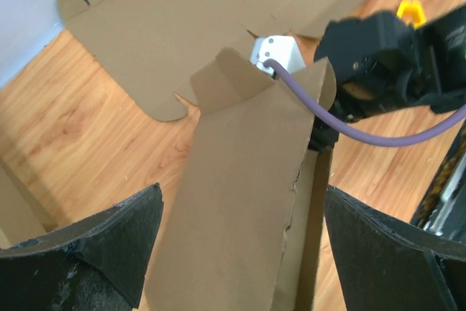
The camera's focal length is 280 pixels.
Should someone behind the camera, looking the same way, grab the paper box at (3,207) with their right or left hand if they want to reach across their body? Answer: right
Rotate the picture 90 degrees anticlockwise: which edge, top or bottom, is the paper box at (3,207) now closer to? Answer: bottom
